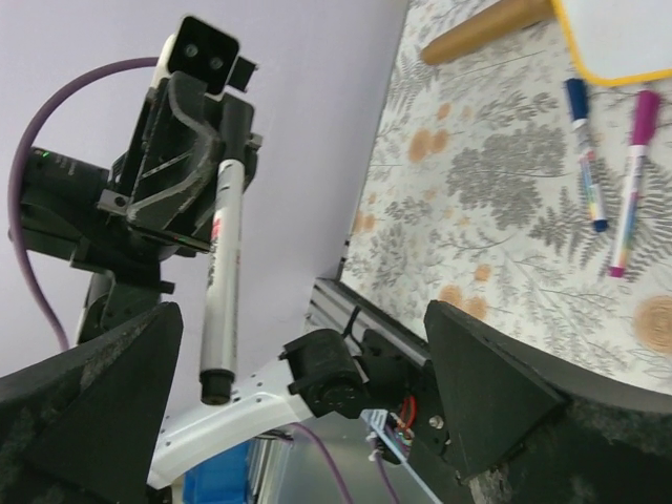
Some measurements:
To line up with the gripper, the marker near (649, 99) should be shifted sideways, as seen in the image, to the left.
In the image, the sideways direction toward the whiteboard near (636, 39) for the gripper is right.
